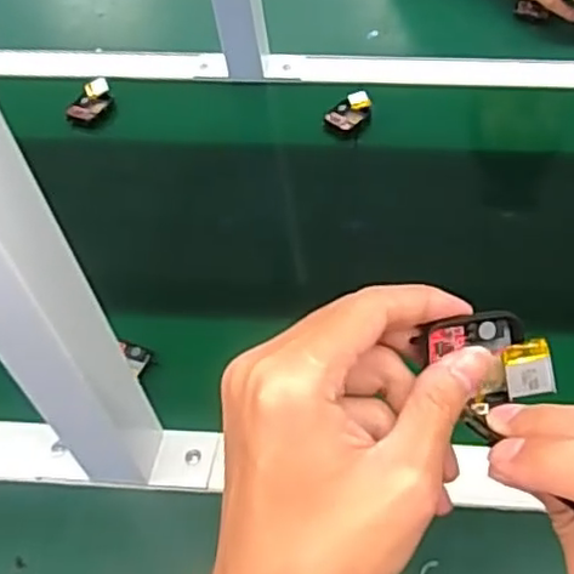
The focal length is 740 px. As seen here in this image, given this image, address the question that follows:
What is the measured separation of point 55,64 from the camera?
76.0cm

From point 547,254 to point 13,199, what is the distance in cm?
68.9

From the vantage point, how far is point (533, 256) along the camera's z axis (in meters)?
0.883

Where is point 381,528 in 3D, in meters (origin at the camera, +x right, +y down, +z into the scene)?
(0.031, 0.075, 0.244)

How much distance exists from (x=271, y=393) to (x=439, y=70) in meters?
0.614

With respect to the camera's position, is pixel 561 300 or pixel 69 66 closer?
pixel 69 66

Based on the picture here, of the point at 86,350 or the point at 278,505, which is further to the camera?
the point at 86,350

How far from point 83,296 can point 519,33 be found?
636mm

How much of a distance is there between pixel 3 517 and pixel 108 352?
0.190m

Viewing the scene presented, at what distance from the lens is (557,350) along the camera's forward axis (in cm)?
87.9

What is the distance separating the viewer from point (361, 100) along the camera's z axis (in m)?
0.723

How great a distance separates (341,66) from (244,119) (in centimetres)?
12.2

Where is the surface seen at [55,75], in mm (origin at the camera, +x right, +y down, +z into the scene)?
(-233, -218, 764)

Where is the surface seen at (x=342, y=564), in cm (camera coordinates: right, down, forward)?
(1.9, 8.5, 24.5)

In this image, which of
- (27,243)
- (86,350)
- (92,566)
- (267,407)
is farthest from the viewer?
(92,566)

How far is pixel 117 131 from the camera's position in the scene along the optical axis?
2.596ft

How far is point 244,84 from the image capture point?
78.4 cm

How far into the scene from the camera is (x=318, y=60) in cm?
77.5

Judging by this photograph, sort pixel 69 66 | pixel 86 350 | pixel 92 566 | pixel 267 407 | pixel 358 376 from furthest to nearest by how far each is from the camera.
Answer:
pixel 69 66 → pixel 92 566 → pixel 86 350 → pixel 358 376 → pixel 267 407

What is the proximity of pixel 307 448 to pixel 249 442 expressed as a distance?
2.0cm

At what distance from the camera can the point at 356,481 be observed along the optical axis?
9.79 inches

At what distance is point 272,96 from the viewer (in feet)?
2.589
